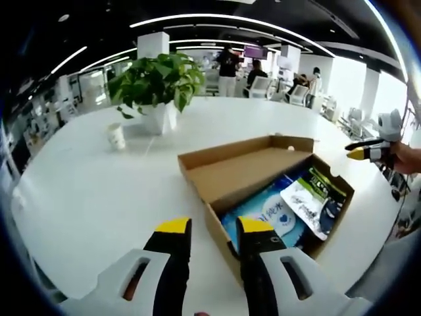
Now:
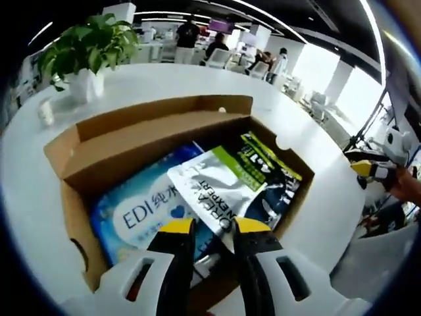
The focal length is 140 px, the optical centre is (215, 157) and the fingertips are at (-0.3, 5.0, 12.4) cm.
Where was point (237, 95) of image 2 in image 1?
[302, 138]
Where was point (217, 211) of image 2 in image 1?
[307, 214]
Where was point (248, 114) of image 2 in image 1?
[312, 152]
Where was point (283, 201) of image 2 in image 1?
[337, 208]
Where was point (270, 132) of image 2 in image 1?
[326, 164]
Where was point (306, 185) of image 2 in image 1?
[349, 199]
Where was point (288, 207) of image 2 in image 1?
[339, 213]
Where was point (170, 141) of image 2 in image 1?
[274, 175]
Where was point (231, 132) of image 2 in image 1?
[302, 167]
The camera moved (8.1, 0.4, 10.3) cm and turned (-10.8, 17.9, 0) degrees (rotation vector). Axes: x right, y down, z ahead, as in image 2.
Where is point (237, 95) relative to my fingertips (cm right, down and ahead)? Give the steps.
Same point in image 1: (302, 138)
Lens distortion: too large to triangulate
Depth by eye ≈ 25.1 cm
Right of the camera ≈ 4.4 cm
Down from the camera ≈ -12.0 cm
From the fingertips = (right, down, depth) - fingertips = (4.4, -12.0, 25.1) - (-0.3, 5.0, 12.4) = (4.7, -17.0, 12.7) cm
If I closed now, would that point be between the fingertips? no
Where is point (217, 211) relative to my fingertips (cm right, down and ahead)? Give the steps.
Same point in image 1: (307, 214)
Lens distortion: too large to triangulate
Depth by eye ≈ 12.1 cm
Right of the camera ≈ 0.2 cm
Down from the camera ≈ 4.9 cm
From the fingertips = (right, down, depth) - fingertips = (0.2, 4.9, 12.1) - (-0.3, 5.0, 12.4) = (0.5, -0.1, -0.3) cm
If I closed now, would that point be between the fingertips? yes
